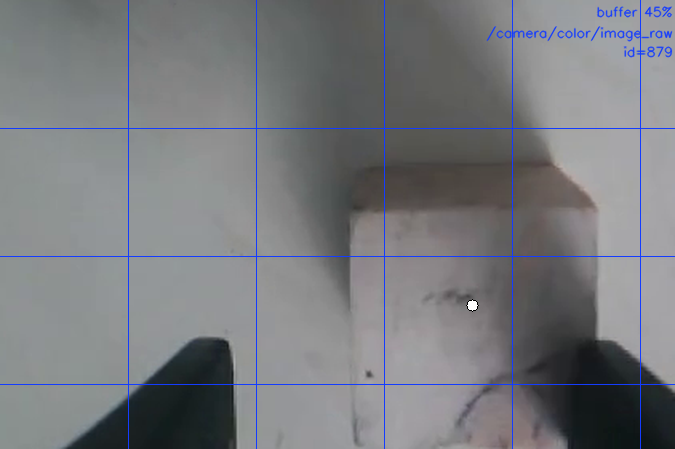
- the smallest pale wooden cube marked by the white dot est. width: 37 mm
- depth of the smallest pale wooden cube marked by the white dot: 119 mm
